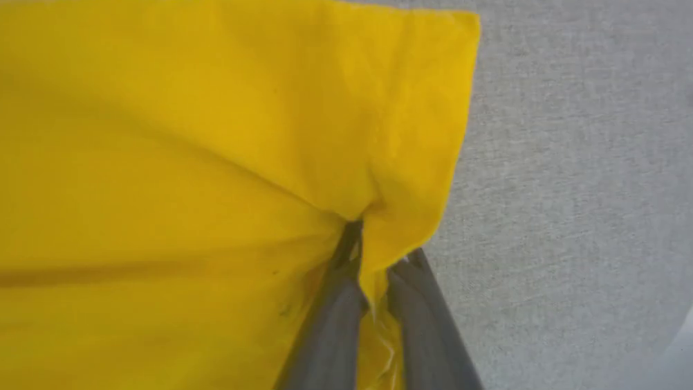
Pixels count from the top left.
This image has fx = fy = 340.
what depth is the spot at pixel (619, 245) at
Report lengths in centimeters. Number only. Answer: 14.4
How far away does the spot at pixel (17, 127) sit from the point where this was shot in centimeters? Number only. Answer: 8.7
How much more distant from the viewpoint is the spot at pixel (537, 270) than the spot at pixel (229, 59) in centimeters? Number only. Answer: 4.2
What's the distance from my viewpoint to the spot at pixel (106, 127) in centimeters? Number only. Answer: 9.1
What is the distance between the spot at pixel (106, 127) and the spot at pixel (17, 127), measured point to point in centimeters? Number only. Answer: 2.1
